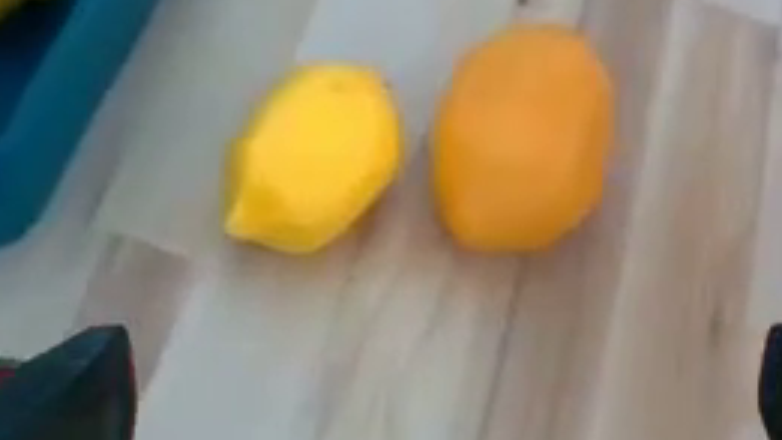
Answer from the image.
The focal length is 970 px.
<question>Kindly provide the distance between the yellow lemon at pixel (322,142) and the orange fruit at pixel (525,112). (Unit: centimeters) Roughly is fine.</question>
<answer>Close to 6 cm.</answer>
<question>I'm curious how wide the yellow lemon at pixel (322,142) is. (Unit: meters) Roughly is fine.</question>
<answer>Close to 0.04 m.</answer>
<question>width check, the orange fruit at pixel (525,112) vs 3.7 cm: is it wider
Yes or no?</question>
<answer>Yes.</answer>
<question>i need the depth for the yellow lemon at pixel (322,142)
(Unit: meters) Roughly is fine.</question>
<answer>Roughly 0.28 m.</answer>
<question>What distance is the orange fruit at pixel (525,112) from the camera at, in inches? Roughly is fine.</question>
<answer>About 11 in.</answer>
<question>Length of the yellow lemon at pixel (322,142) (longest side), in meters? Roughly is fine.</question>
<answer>Looks like 0.06 m.</answer>
